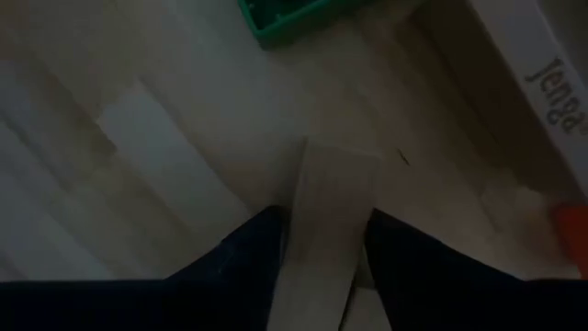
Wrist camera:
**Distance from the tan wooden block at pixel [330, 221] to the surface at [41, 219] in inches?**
4.3

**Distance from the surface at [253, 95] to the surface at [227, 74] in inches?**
0.4

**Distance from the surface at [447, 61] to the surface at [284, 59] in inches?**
2.2

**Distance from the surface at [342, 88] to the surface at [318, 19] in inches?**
0.9

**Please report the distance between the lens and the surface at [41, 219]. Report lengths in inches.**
4.5

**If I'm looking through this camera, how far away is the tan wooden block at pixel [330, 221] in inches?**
4.0

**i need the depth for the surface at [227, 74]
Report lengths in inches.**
4.1

